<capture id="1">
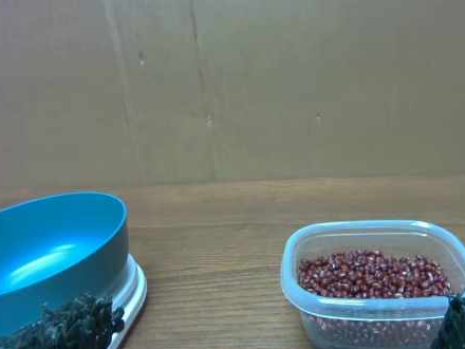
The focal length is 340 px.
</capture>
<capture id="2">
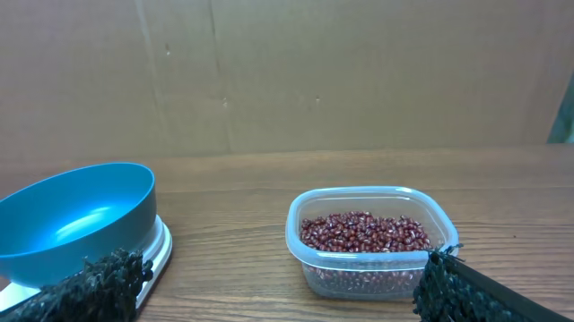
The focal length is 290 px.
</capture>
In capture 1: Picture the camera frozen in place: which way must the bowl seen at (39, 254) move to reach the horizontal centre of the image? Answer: Right.
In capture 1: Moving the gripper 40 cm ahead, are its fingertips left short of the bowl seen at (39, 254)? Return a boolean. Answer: False
